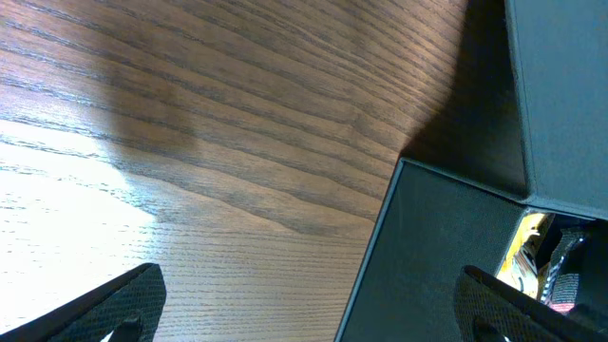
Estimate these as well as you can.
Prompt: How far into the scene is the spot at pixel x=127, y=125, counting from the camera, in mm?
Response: approx. 132 millimetres

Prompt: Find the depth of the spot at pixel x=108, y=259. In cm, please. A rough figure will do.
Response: approx. 15 centimetres

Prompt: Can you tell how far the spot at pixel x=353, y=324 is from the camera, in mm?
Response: approx. 220 millimetres

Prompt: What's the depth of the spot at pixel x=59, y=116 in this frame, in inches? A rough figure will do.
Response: approx. 5 inches

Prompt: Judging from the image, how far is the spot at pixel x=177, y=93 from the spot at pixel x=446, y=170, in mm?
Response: approx. 146 millimetres

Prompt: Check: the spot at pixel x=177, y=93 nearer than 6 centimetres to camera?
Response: no

